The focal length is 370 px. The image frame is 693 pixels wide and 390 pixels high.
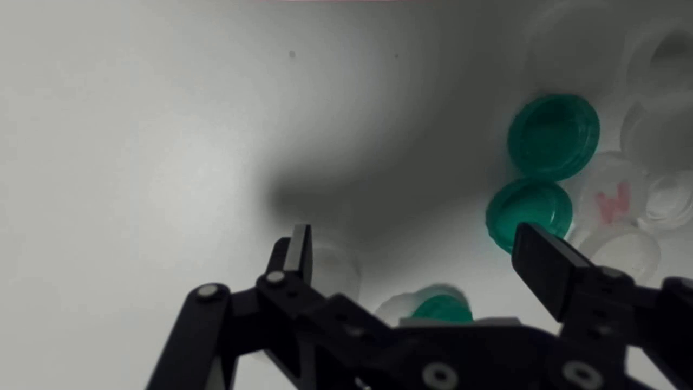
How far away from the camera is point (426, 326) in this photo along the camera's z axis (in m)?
0.088

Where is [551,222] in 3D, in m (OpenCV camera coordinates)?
(0.107, 0.014, 0.188)

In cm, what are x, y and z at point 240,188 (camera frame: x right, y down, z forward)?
(-4.7, -0.3, 17.2)

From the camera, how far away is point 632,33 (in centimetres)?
17.1

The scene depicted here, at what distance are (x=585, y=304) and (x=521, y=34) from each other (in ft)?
0.405

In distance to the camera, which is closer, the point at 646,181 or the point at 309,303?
the point at 309,303

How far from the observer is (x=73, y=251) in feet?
0.562

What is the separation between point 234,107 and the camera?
0.161 metres

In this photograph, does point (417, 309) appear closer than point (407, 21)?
No

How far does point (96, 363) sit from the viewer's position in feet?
0.620

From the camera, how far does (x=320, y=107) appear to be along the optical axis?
6.50 inches

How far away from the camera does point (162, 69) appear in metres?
0.154

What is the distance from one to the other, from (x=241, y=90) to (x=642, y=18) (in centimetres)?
18.5

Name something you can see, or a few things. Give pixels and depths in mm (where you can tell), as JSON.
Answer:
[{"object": "green disc", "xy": [528, 209], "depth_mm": 186}, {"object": "clear disc", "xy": [336, 271]}]

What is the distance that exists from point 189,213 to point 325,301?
0.102m

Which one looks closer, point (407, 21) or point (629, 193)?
point (407, 21)

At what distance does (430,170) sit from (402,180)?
1.4 centimetres

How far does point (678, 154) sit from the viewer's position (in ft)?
0.609
